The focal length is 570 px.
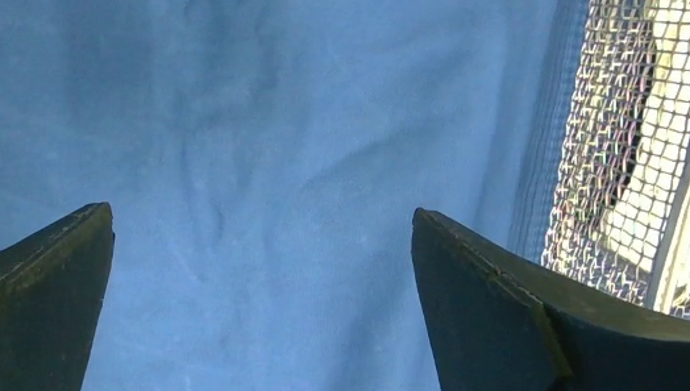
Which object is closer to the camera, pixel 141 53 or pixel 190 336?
pixel 141 53

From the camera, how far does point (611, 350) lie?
70mm

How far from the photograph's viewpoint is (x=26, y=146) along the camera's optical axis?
0.177m

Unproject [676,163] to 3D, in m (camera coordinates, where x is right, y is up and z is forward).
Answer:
(0.107, 0.011, 0.199)

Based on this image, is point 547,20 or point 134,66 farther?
point 547,20

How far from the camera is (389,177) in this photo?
23.2 cm

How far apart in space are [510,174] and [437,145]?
0.039 meters

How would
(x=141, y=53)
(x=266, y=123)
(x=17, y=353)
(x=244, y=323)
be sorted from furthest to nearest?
(x=244, y=323) → (x=266, y=123) → (x=141, y=53) → (x=17, y=353)

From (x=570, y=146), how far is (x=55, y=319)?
0.219m

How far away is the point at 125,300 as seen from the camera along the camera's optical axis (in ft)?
0.688

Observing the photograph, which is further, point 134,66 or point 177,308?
point 177,308

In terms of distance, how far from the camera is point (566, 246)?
0.273 meters

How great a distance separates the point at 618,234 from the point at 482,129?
71 mm

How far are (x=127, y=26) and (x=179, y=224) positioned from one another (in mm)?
74

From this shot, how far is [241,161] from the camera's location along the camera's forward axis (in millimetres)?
207

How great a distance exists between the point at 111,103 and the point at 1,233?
0.060 metres

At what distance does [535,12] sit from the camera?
229 mm

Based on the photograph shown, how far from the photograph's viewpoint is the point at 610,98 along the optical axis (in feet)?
0.829

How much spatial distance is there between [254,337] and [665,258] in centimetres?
15.2

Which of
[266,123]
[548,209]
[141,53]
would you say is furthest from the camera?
[548,209]

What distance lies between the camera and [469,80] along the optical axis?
23.0cm

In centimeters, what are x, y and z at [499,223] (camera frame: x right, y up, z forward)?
(6.6, -1.1, 26.1)

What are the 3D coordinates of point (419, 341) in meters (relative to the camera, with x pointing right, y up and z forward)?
(0.032, -0.065, 0.268)
